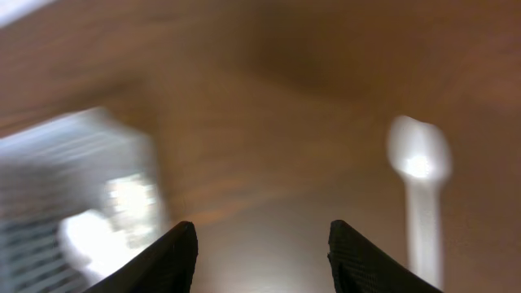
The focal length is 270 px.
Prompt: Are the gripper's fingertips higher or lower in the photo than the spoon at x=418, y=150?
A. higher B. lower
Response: B. lower

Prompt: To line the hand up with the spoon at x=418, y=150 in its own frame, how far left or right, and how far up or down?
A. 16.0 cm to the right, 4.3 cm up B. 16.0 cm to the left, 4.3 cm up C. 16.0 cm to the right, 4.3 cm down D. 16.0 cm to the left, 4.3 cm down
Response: C. 16.0 cm to the right, 4.3 cm down

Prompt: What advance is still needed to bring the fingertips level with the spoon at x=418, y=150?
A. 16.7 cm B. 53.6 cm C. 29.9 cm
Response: A. 16.7 cm

